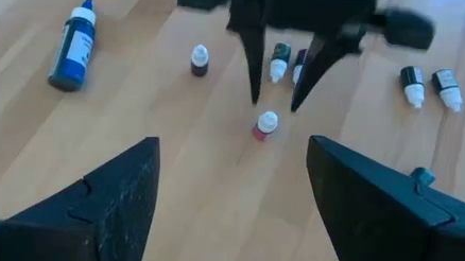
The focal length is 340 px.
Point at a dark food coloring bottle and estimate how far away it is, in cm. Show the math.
Pixel: (445, 82)
Edges: (439, 70), (458, 111)
Span in the image = √((458 − 439)² + (111 − 70)²) = 45 px
Real span ≈ 4.9 cm
Distance = focal length × real span / span in the image = 340 × 4.9 / 45 = 37.0 cm
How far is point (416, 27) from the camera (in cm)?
23.5
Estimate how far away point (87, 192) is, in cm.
6.8
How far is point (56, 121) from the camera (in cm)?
36.3
